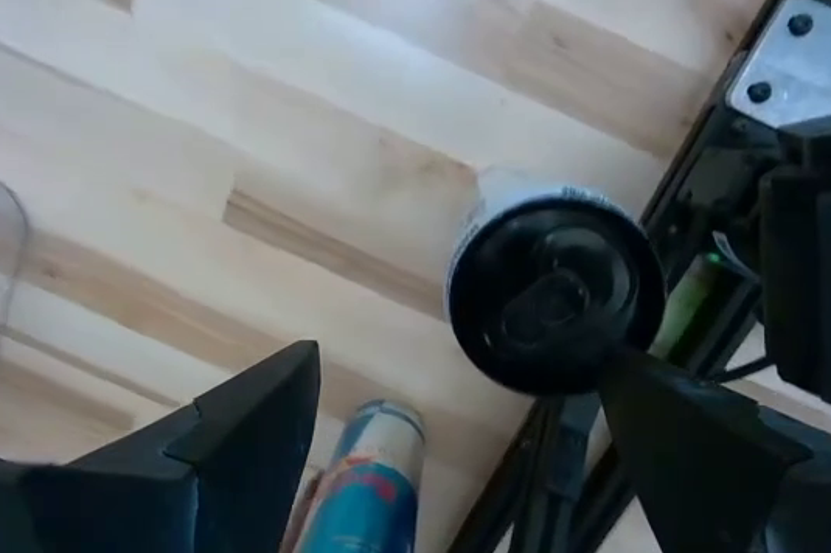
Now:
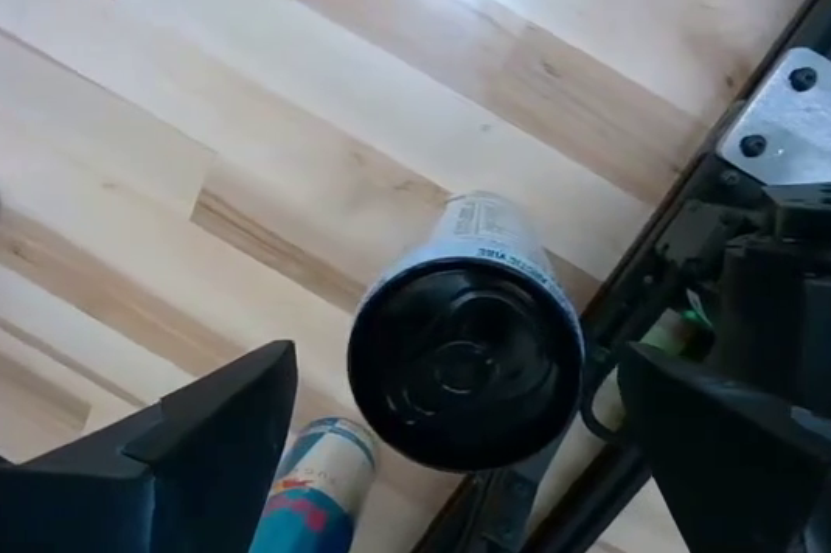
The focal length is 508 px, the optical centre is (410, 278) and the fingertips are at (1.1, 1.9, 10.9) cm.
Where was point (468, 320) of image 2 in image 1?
[558, 255]
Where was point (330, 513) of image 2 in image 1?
[398, 484]
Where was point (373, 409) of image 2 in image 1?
[474, 349]
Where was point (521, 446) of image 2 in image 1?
[610, 364]
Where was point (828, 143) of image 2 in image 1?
[829, 83]
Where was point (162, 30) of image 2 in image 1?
[178, 37]
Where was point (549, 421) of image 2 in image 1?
[640, 334]
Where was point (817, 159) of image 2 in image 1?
[821, 98]
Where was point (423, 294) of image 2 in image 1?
[515, 235]
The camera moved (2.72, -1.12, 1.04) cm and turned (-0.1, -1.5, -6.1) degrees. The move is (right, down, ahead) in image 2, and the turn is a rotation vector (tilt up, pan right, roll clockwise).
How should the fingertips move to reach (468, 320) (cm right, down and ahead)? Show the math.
Match in image 1: (558, 255)
Lens distortion: small
Corrected for the turn = (558, 255) rotated by (0.1, 1.5, 6.1) degrees = (574, 271)
Shift in x = 574 − 468 = 106 px
Pixels from centre = 574 − 410 = 164 px
Depth = (focal length × move right − pixels from centre × move ahead) ÷ shift = (508 × 2.72 − 164 × 1.04) ÷ 106 = (1381.76 − 170.56) ÷ 106 = 1211.2 ÷ 106 = 11.4 cm
Right of the camera = (x − centre x) × depth ÷ focal length = (468 − 410) × 11.4 ÷ 508 = 1.3 cm
Down from the camera = (y − centre y) × depth ÷ focal length = (320 − 278) × 11.4 ÷ 508 = 0.9 cm
Offset = (right, down, depth) − fingertips = (1.3, 0.9, 11.4) − (1.1, 1.9, 10.9) = (0.2, -1.0, 0.5) cm
Would closing now pinch that exact spot? maybe
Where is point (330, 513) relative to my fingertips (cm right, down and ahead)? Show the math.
Match in image 1: (398, 484)
Lens distortion: small
Corrected for the turn = (398, 484) rotated by (0.1, 1.5, 6.1) degrees = (390, 481)
Shift in x = 390 − 330 = 60 px
Pixels from centre = 390 − 410 = -20 px
Depth = (focal length × move right − pixels from centre × move ahead) ÷ shift = (508 × 2.72 − (-20) × 1.04) ÷ 60 = (1381.76 − (-20.8)) ÷ 60 = 1402.56 ÷ 60 = 23.4 cm
Right of the camera = (x − centre x) × depth ÷ focal length = (330 − 410) × 23.4 ÷ 508 = -3.7 cm
Down from the camera = (y − centre y) × depth ÷ focal length = (513 − 278) × 23.4 ÷ 508 = 10.8 cm
Offset = (right, down, depth) − fingertips = (-3.7, 10.8, 23.4) − (1.1, 1.9, 10.9) = (-4.8, 8.9, 12.5) cm
Would closing now pinch that exact spot? no
